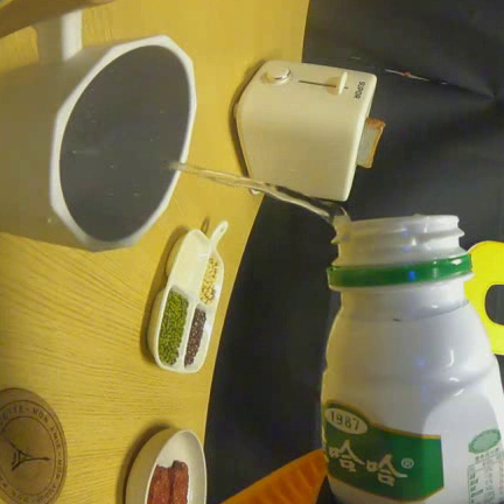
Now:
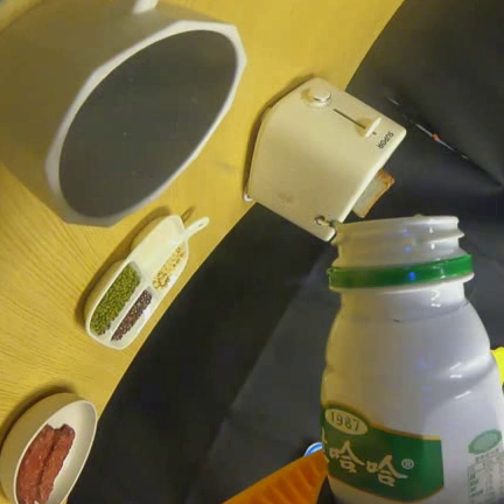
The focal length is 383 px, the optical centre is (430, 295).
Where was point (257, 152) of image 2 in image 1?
[244, 144]
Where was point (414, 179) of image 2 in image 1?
[403, 115]
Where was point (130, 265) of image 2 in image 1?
[172, 290]
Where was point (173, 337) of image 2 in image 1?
[243, 339]
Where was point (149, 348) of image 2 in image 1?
[223, 361]
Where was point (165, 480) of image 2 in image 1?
hidden
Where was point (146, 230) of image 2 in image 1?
[173, 252]
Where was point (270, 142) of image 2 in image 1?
[251, 132]
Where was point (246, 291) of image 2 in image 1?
[292, 272]
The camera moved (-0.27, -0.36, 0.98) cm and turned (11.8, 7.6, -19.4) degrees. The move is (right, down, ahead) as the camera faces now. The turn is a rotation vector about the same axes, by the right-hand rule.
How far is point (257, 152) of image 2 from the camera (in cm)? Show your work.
Same point in image 1: (244, 144)
Lens distortion: too large to triangulate
Depth ≈ 46.4 cm
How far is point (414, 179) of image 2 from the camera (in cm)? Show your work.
Same point in image 1: (403, 115)
Lens distortion: too large to triangulate
Depth ≈ 111.1 cm
